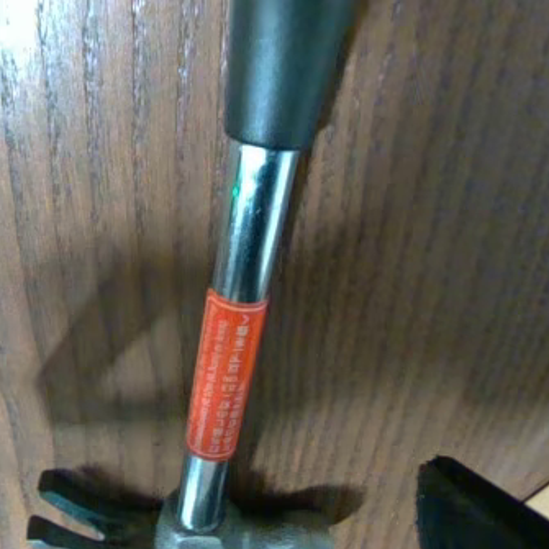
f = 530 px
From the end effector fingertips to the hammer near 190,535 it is 2.4 cm.
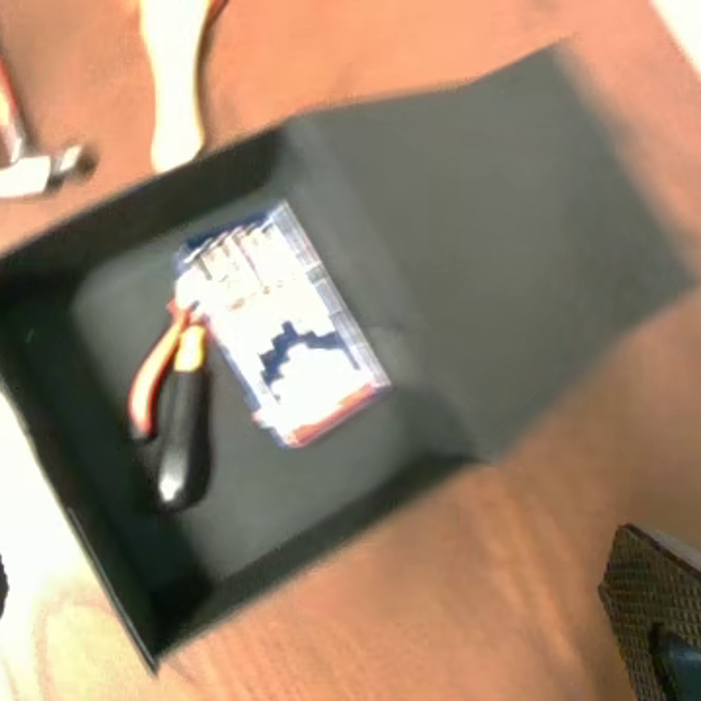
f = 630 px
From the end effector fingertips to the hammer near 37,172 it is 34.0 cm.
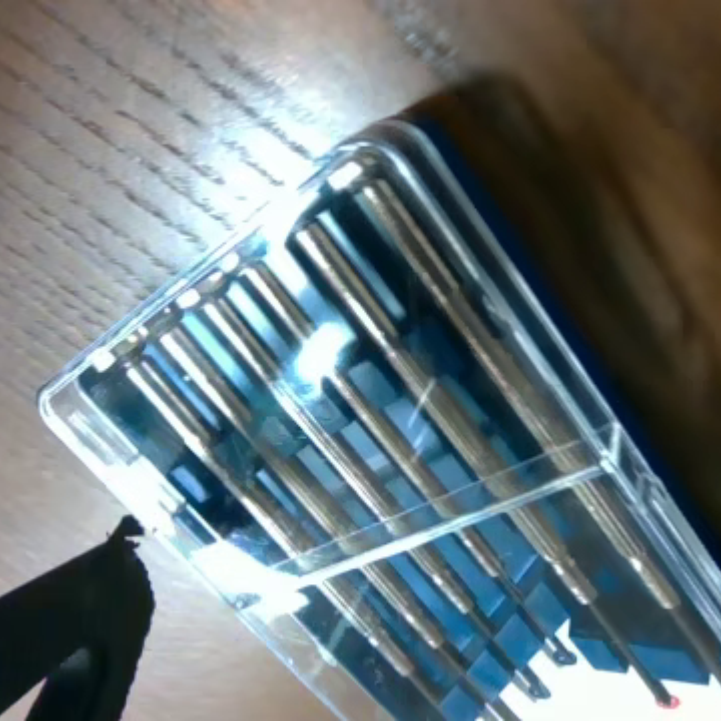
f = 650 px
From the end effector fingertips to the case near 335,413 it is 3.2 cm.
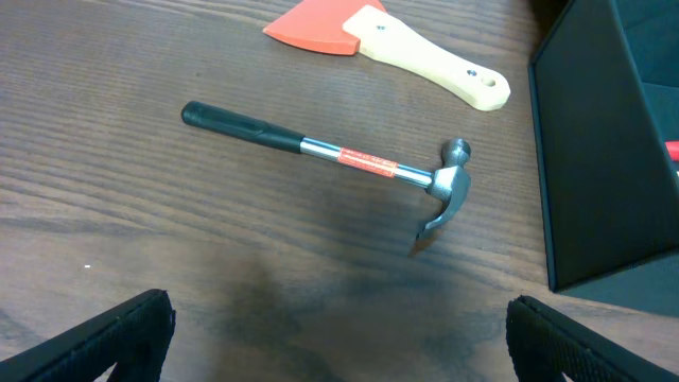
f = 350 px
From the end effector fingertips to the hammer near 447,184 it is 12.3 cm.
